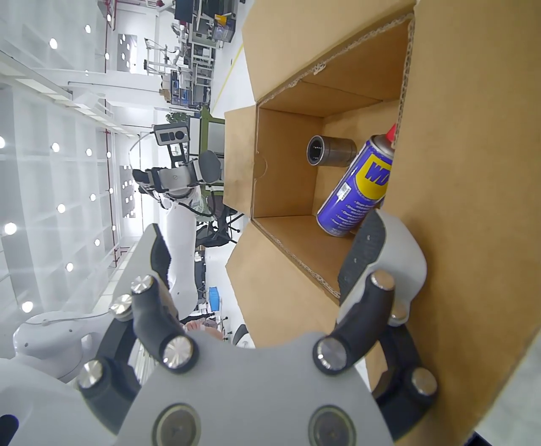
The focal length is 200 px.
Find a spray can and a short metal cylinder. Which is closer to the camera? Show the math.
Spray can: pixel (354, 190), depth ≈ 28.2 cm
Short metal cylinder: pixel (331, 150), depth ≈ 33.1 cm
Depths: 28.2 < 33.1
Closer: spray can
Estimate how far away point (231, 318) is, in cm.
356.3
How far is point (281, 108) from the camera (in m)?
0.370
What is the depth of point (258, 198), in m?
0.434
